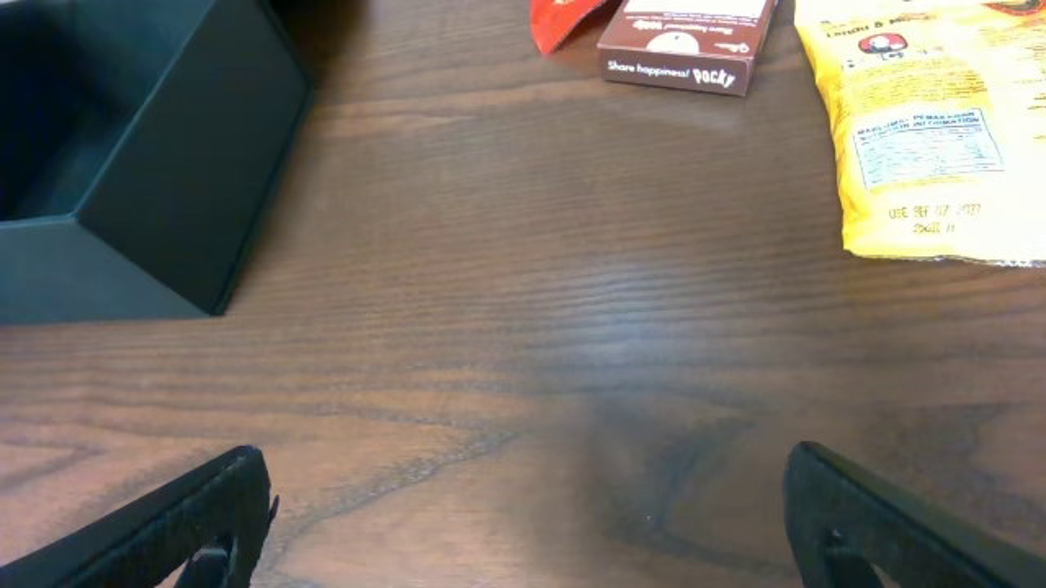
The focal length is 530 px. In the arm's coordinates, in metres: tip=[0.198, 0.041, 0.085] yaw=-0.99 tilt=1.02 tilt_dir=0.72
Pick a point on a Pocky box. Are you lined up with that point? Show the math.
Pocky box: at (687, 38)
Spot straight below the gripper: (582, 554)
Offset right in the image ≈ 0.068 m
Offset up in the image ≈ 0.220 m
Image right, in the arm's axes = (cos(yaw), sin(yaw)) = (cos(-0.99), sin(-0.99)) = (0.549, -0.836)
Image up, in the arm's axes = (-sin(yaw), cos(yaw)) = (0.836, 0.549)
Move = offset right × image right + offset up × image up = 0.068 × (0.549, -0.836) + 0.220 × (0.836, 0.549) = (0.221, 0.064) m
Target = tip + move = (0.198, 0.041) + (0.221, 0.064) = (0.419, 0.105) m
Distance to move = √(0.221² + 0.064²) = 0.230 m
Lined up (within 0.02 m)? 0.230 ≥ 0.02, so no
